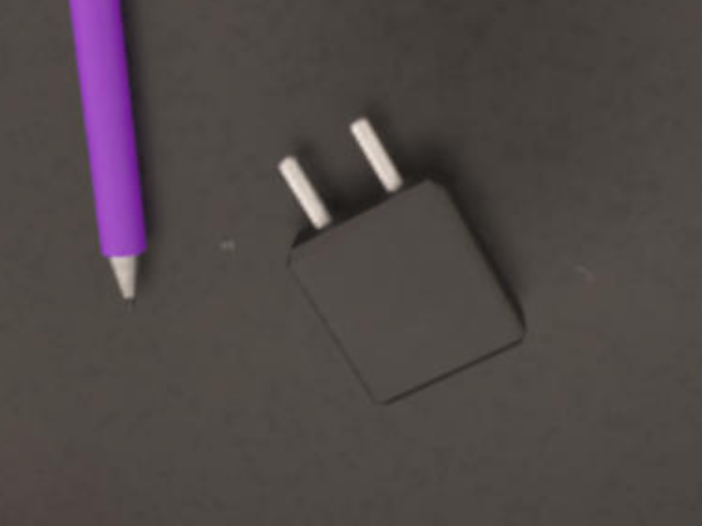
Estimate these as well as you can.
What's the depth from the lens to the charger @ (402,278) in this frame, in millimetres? 209 millimetres
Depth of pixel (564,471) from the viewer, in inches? 9.6 inches
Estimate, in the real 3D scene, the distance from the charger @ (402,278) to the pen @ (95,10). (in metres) 0.090 metres
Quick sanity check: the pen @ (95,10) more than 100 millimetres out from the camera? yep
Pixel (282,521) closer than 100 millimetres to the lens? nope
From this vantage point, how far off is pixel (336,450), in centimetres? 24.9 centimetres
